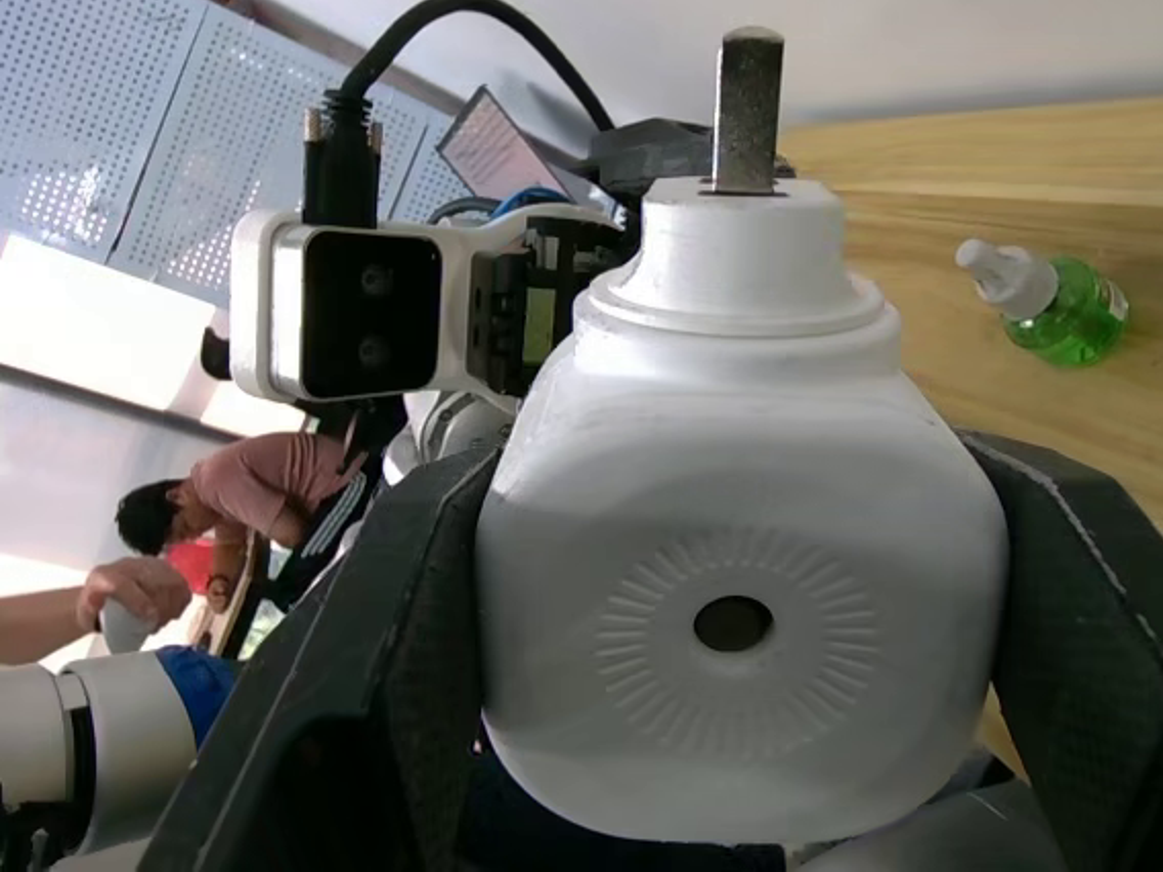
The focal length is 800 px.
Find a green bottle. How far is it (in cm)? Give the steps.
Location: (1061, 310)
Endpoints: (1014, 343), (1056, 259)
Size in the image = √((1056 − 1014)² + (343 − 259)²) = 94 px
Physical size ≈ 4.0 cm
Depth = focal length × physical size ÷ size in the image = 800 × 4.0 ÷ 94 = 34.0 cm
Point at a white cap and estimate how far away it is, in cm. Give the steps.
Location: (1016, 283)
Endpoints: (990, 303), (1021, 248)
Size in the image = √((1021 − 990)² + (303 − 248)²) = 63 px
Physical size ≈ 2.6 cm
Depth = focal length × physical size ÷ size in the image = 800 × 2.6 ÷ 63 = 33.0 cm
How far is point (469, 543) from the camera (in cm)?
8.3
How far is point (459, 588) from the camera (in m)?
0.079
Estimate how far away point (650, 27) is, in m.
0.586
